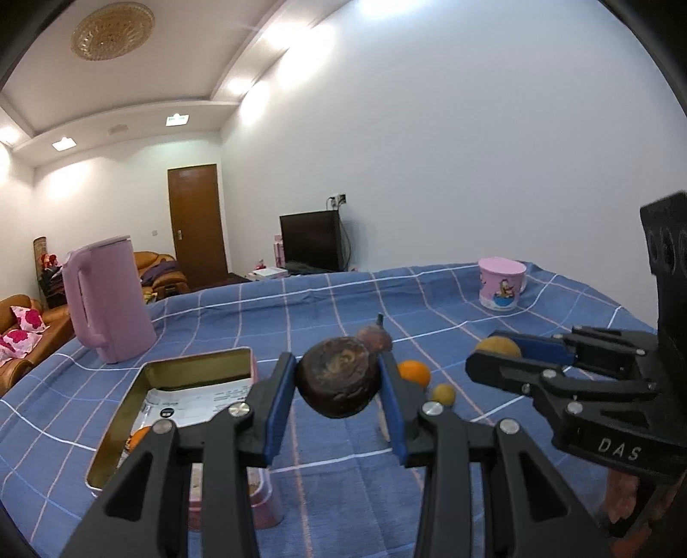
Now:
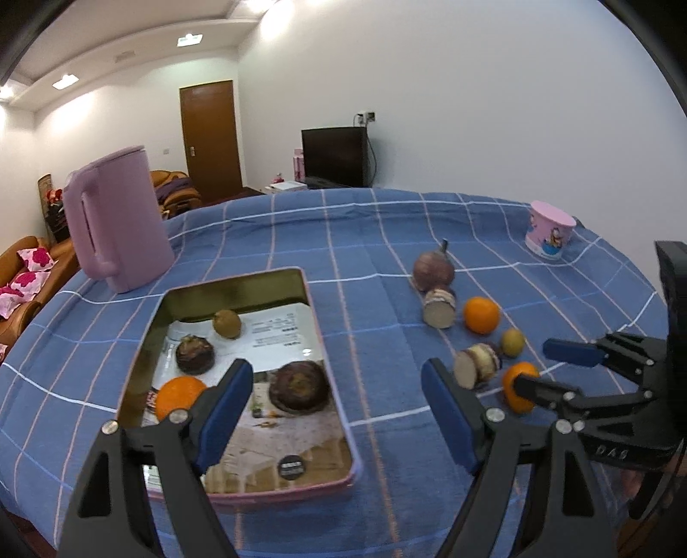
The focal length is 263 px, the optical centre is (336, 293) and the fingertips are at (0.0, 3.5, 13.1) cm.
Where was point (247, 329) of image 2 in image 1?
[210, 398]
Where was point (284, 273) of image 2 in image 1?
[239, 352]
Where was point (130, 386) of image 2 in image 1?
[110, 434]
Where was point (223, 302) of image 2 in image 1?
[193, 376]
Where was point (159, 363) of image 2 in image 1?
[137, 420]
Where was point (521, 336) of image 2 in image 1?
[449, 388]
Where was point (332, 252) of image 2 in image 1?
[288, 334]
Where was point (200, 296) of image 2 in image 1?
[173, 369]
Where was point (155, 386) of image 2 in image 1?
[132, 435]
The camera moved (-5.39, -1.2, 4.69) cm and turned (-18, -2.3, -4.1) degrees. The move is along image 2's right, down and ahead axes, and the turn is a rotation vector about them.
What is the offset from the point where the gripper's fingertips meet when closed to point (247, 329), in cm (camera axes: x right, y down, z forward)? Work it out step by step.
Same point in image 1: (210, 398)
Lens distortion: too large to triangulate
Estimated depth ≈ 24.8 cm
Right of the camera ≈ -8.8 cm
Down from the camera ≈ 3.6 cm
Offset = (right, down, depth) - fingertips = (-8.8, 3.6, 24.8) - (0.0, 3.5, 13.1) = (-8.8, 0.1, 11.7) cm
If I closed now, would that point be between the fingertips? no
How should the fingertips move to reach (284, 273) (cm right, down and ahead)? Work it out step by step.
Same point in image 1: (239, 352)
Lens distortion: too large to triangulate
Estimated depth ≈ 25.1 cm
Right of the camera = (x - centre x) * depth / focal length = (284 - 336) * 25.1 / 263 = -5.0 cm
Down from the camera = (y - centre y) * depth / focal length = (273 - 293) * 25.1 / 263 = -1.9 cm
Offset = (right, down, depth) - fingertips = (-5.0, -1.9, 25.1) - (0.0, 3.5, 13.1) = (-5.0, -5.4, 12.0) cm
If I closed now, would that point be between the fingertips? no
